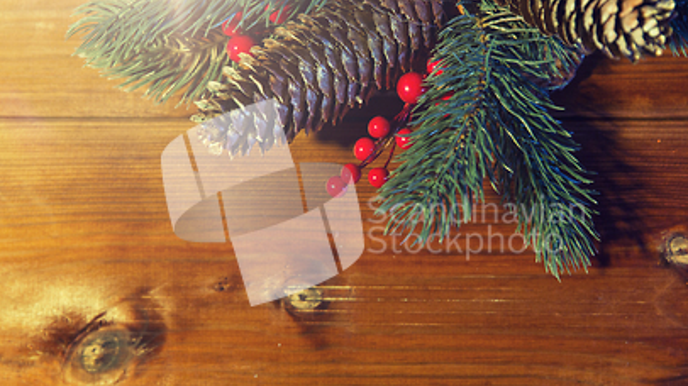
Whats the length of the red berry cluster at <382, 139>
A: 0.071 m B: 0.042 m
A
